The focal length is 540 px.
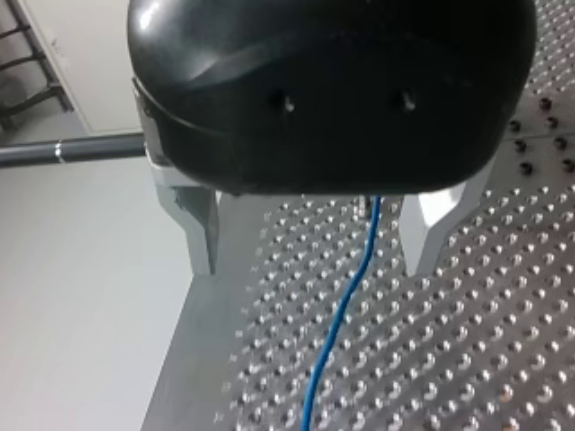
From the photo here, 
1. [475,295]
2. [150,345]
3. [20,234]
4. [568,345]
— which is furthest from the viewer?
[20,234]

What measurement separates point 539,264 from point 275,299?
0.178 meters

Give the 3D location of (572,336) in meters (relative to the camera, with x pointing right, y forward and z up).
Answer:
(0.165, 0.323, -0.071)

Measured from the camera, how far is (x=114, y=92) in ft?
6.324

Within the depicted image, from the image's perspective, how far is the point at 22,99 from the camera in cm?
224.1

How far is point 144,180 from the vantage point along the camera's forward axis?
1805mm

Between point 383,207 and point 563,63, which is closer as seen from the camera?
point 383,207

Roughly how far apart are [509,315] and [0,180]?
204.8 cm

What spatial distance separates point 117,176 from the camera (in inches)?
73.18

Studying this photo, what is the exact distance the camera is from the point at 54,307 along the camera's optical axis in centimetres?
144.1

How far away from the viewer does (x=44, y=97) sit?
7.262 ft

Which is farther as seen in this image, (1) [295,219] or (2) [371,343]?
(1) [295,219]

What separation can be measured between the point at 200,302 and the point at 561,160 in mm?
301

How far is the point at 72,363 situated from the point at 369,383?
1143 millimetres

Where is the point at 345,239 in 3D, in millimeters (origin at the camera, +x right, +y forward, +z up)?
(45, 422, -19)

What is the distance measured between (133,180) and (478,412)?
1655mm

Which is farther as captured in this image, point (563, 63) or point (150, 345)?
point (150, 345)

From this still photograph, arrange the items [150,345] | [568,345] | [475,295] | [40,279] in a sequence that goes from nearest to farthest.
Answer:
[568,345] → [475,295] → [150,345] → [40,279]

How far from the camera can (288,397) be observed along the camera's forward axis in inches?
12.92

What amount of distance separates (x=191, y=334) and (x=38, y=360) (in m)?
1.113

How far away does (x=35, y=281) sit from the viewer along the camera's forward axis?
60.64 inches

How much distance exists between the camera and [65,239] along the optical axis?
1.656 metres

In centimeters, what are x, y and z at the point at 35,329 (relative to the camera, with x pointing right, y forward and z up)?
(-65.5, 139.7, -29.6)
